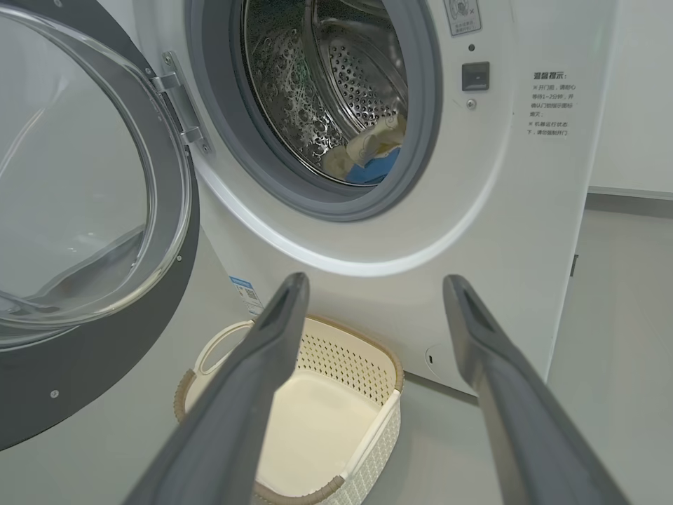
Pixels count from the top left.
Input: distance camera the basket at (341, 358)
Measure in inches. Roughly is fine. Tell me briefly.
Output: Maybe 21 inches.
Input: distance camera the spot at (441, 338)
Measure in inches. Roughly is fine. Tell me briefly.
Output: Maybe 18 inches.
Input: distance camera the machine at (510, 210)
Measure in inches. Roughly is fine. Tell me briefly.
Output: Maybe 13 inches.
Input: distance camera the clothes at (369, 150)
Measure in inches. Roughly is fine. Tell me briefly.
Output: Maybe 22 inches.
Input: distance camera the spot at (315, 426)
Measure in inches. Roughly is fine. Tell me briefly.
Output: Maybe 21 inches.
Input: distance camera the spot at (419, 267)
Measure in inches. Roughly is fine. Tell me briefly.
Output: Maybe 16 inches.
